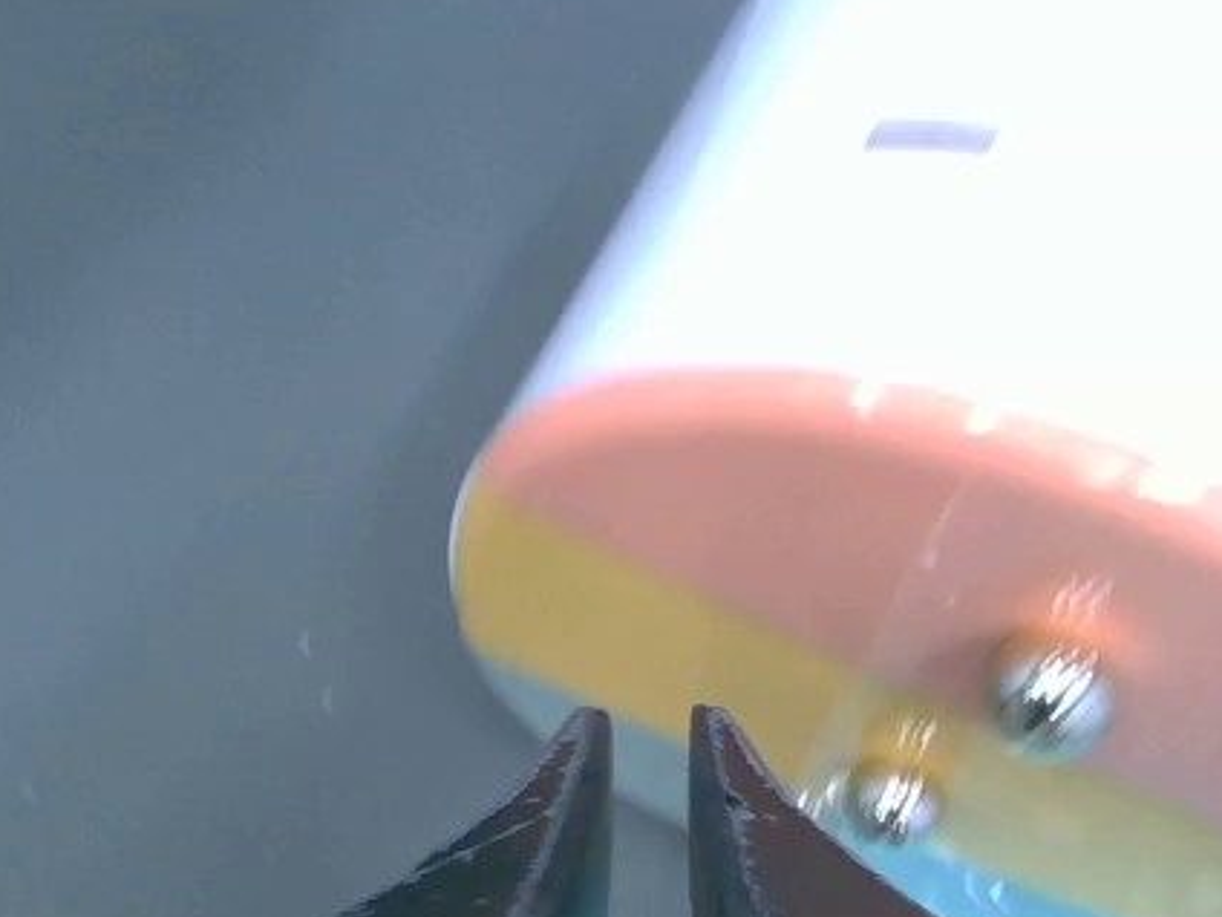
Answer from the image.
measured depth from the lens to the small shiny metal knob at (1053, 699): 183 mm
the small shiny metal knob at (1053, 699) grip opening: 20 mm
